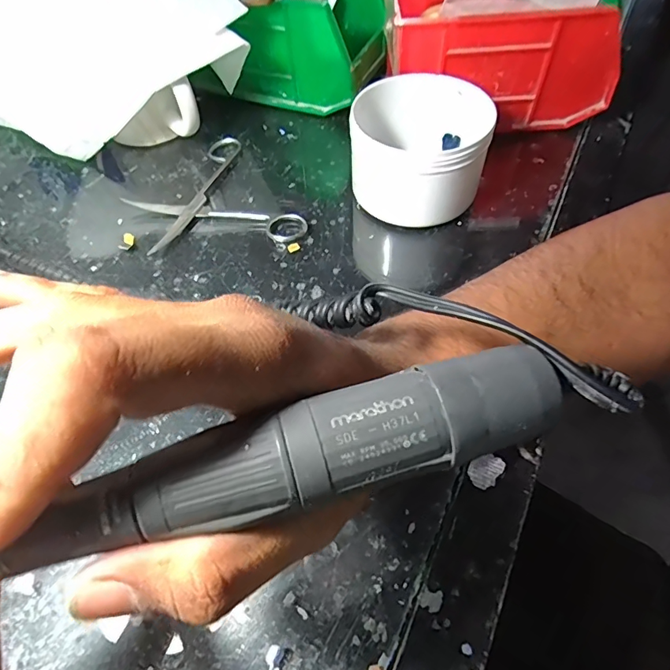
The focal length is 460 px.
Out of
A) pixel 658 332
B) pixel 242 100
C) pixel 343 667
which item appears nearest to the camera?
pixel 343 667

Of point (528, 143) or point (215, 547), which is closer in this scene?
point (215, 547)

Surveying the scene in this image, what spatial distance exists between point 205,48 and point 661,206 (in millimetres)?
310

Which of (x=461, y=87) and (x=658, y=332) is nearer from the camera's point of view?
(x=658, y=332)

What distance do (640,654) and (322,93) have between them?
21.25 inches

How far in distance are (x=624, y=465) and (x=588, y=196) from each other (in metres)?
0.839

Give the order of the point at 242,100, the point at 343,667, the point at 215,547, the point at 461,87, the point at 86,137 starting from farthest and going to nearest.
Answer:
the point at 242,100
the point at 86,137
the point at 461,87
the point at 343,667
the point at 215,547

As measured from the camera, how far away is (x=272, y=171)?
37.0cm

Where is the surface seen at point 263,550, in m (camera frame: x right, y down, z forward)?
(-0.018, 0.053, 0.115)

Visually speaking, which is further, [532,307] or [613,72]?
[613,72]

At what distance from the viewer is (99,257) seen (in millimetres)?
327

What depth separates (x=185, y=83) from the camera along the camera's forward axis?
33.8cm

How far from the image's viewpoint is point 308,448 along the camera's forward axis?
111mm

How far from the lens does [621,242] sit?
0.228 meters

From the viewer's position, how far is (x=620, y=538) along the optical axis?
442 mm

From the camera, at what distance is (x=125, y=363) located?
9.3cm

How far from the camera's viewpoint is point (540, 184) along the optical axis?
34.2 cm

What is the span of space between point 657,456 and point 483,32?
0.957 meters

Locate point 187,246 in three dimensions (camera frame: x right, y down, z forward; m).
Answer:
(-0.104, -0.062, 0.326)

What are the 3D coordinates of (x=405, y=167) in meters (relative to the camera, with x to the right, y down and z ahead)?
(0.044, -0.104, 0.288)

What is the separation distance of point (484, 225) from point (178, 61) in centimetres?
24.9

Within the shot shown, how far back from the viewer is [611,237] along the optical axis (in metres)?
0.231

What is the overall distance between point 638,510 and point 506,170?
91.5cm
